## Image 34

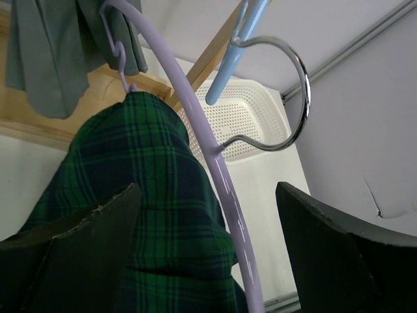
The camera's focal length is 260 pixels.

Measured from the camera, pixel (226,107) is 802 millimeters away.
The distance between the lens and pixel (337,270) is 79 millimeters.
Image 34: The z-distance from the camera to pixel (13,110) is 465 millimeters.
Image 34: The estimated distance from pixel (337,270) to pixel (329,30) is 885 millimeters.
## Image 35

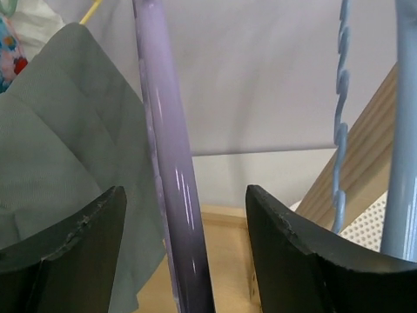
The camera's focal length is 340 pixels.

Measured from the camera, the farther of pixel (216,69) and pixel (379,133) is pixel (216,69).
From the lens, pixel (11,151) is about 221 millimeters away.
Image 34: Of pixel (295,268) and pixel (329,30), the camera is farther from pixel (329,30).
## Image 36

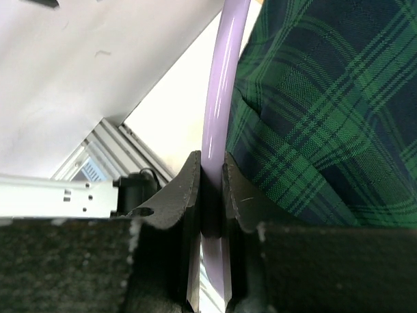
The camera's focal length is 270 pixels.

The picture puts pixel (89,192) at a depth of 357 millimeters.
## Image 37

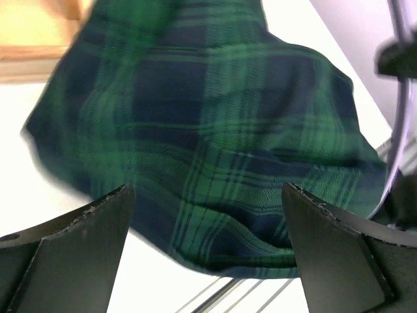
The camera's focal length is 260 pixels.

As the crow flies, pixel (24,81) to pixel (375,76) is 736 millimeters.
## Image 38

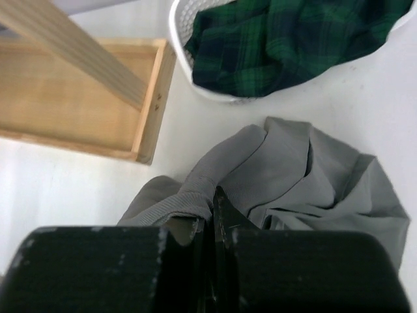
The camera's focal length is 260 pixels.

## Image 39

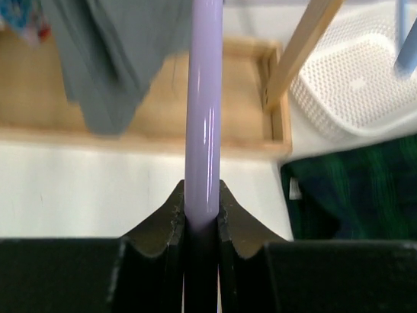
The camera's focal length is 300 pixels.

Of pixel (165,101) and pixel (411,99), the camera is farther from pixel (411,99).
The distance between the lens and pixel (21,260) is 33 millimeters.
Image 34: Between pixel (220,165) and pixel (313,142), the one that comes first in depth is pixel (220,165).
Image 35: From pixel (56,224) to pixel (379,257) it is 84 millimeters.
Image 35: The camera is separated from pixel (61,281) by 72 millimeters.
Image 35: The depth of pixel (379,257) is 74 millimeters.
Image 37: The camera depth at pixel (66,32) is 358 millimeters.
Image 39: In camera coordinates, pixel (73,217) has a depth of 454 millimeters.
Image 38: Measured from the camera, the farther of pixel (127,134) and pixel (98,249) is pixel (127,134).
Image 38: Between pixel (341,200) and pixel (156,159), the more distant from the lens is pixel (156,159).
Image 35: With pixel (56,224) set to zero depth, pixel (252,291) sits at 450 millimeters.
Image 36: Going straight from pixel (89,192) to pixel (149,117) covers 339 millimeters.
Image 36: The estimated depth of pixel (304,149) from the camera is 167 millimeters.
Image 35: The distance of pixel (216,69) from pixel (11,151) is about 359 millimeters.
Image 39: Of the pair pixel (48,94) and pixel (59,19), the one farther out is pixel (48,94).
